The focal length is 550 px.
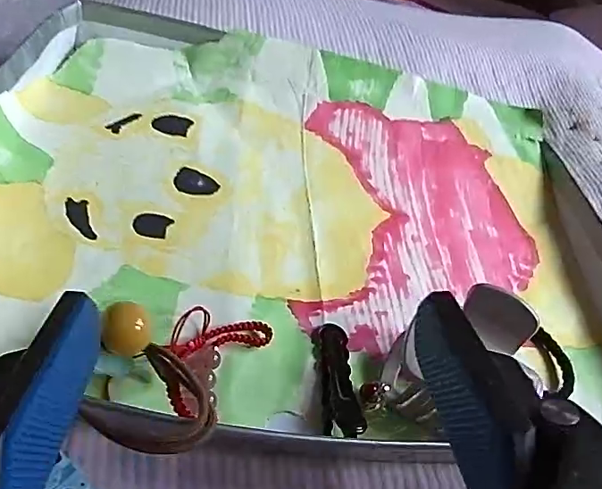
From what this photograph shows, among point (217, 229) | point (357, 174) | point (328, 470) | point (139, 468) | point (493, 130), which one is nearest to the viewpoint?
point (139, 468)

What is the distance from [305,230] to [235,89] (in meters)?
0.11

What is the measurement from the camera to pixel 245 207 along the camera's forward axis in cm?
26.7

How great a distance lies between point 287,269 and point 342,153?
0.353ft

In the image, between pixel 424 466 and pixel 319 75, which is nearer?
pixel 424 466

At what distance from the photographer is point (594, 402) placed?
247 mm

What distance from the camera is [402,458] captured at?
0.614 feet

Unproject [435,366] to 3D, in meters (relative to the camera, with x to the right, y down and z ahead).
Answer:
(0.027, 0.025, 0.105)

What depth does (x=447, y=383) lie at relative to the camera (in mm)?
98

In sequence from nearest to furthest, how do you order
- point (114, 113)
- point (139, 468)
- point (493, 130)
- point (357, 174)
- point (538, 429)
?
point (538, 429) → point (139, 468) → point (114, 113) → point (357, 174) → point (493, 130)

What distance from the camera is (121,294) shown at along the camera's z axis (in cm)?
20.6

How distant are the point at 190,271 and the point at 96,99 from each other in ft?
0.42

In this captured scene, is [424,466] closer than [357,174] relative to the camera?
Yes

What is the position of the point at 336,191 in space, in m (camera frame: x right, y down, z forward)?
(0.020, -0.029, 0.302)

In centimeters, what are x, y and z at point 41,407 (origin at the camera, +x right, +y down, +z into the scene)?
(-4.1, 2.8, 7.9)

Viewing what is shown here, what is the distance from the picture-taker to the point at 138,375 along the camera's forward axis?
18.4cm

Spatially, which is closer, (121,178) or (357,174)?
(121,178)

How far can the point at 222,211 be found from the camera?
0.26 metres

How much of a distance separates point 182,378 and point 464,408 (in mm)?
102

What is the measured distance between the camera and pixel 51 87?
27.3 cm

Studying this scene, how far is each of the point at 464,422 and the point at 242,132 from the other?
24.7 centimetres

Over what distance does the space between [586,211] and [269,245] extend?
22.2 cm

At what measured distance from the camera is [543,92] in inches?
18.11
